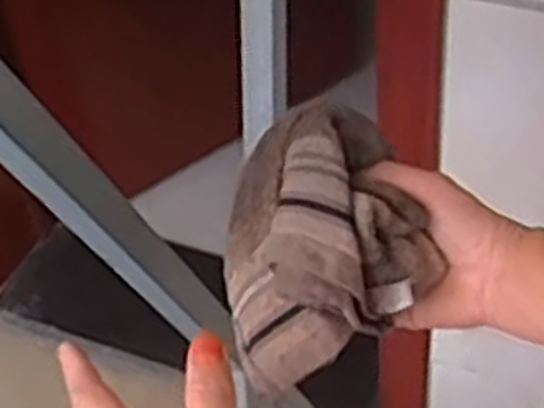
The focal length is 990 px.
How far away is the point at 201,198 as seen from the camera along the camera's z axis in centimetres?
211.5

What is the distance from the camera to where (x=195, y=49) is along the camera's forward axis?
195.0 cm

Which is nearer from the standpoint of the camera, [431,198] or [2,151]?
[2,151]

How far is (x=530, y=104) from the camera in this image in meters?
1.105

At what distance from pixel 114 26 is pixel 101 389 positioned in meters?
1.556

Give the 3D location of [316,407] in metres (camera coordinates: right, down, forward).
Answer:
(0.075, 0.340, 1.638)

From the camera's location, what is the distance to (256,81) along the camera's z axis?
715 mm

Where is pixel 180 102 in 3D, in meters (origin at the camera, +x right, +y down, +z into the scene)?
(-0.188, -0.210, 2.076)

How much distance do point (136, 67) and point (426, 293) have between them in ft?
4.972

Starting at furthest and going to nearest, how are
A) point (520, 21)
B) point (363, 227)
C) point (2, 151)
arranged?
point (520, 21) > point (363, 227) > point (2, 151)

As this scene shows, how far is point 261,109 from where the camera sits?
72.0cm

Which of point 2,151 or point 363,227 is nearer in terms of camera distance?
point 2,151

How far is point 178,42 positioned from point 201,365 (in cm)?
156.8

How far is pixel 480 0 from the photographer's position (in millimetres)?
1047

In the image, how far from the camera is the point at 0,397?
184.9cm

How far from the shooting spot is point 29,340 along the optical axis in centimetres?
189.6

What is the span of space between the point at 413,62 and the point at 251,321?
647 millimetres

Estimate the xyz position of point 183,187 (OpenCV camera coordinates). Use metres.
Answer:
(-0.187, -0.036, 2.127)

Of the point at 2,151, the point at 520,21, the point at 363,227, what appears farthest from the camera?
the point at 520,21

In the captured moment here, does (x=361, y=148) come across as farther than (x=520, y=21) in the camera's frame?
No

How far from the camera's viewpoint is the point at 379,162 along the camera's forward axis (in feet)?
1.859

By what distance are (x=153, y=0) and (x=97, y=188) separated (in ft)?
4.610

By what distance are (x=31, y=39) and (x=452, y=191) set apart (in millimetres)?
1553
